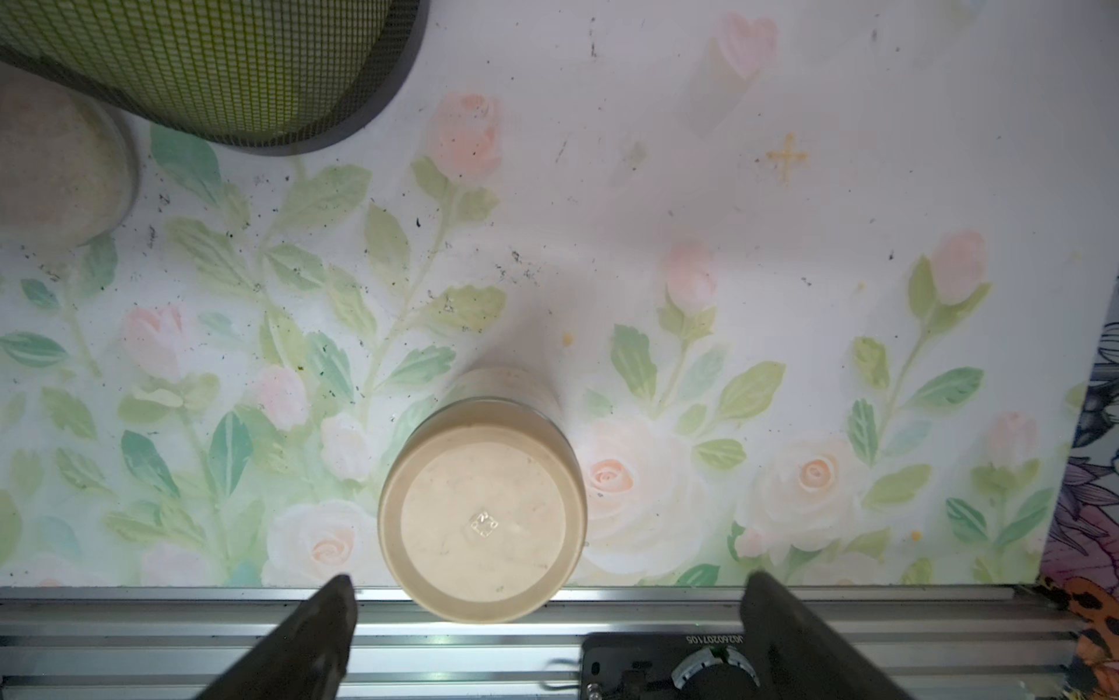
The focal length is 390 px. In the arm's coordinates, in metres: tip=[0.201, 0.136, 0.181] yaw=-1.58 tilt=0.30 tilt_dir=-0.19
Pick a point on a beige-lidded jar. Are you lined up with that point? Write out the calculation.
Beige-lidded jar: pixel (484, 497)
Where the gripper would land: (544, 479)
Error right in the image ≈ -0.023 m
Error up in the image ≈ -0.006 m
Image right, in the arm's axes = (cos(yaw), sin(yaw)) = (cos(-1.58), sin(-1.58)) = (-0.009, -1.000)
Image up, in the arm's axes = (-sin(yaw), cos(yaw)) = (1.000, -0.009)
Move = error right × image right + error up × image up = -0.023 × (-0.009, -1.000) + (-0.006) × (1.000, -0.009) = (-0.006, 0.023) m
Goal = tip + move = (0.201, 0.136) + (-0.006, 0.023) = (0.195, 0.159) m
Length of the move = √((-0.006)² + 0.023²) = 0.024 m
Lined up (within 0.02 m)? 0.024 ≥ 0.02, so no
